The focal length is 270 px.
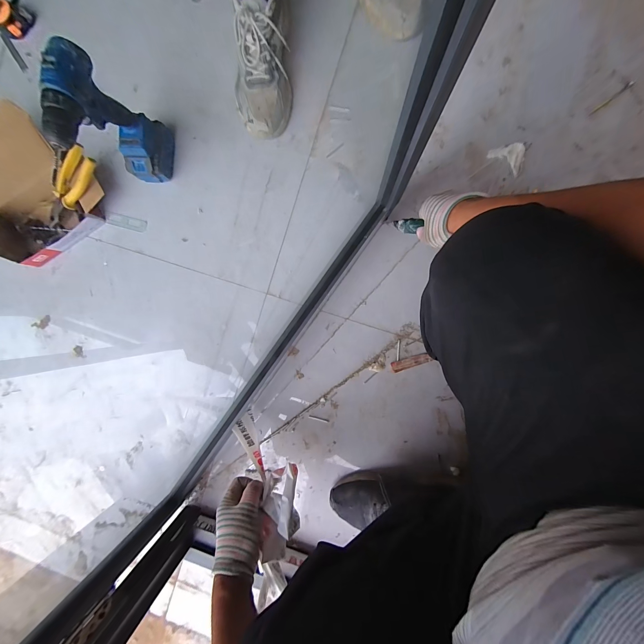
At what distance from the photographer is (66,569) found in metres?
0.667

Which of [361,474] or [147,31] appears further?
[147,31]

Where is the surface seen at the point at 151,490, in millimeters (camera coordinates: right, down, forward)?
(-406, 401, 645)

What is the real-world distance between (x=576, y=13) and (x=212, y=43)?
79.5cm

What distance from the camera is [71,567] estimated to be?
66.0 centimetres

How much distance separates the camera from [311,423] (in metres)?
0.603

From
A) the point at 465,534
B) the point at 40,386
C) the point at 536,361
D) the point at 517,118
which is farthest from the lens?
the point at 40,386

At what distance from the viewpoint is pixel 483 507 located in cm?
30.7

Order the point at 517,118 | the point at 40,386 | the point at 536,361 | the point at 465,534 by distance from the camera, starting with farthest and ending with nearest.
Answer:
the point at 40,386 → the point at 517,118 → the point at 465,534 → the point at 536,361

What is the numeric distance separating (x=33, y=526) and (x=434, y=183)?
123.5cm

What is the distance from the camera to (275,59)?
1.747 ft

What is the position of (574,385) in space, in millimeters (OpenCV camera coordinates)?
(177, 45, 189)

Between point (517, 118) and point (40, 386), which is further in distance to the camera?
point (40, 386)

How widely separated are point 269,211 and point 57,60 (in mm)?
366

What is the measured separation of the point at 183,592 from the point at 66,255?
0.839 meters

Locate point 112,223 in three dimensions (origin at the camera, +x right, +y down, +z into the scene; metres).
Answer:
(-0.490, -0.231, 0.634)

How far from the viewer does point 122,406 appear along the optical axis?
25.36 inches

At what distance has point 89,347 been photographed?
64.4 cm

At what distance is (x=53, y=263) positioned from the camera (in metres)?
0.643

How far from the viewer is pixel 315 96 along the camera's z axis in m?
0.598

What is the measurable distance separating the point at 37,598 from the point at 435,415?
3.602ft

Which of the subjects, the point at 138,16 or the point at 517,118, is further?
the point at 138,16

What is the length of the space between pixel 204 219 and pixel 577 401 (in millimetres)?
687
